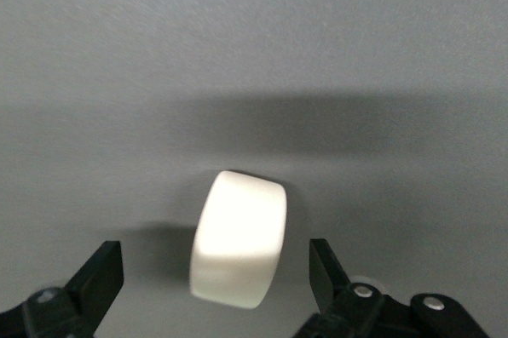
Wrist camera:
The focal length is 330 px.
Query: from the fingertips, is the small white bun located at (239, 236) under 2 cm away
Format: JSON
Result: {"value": false}
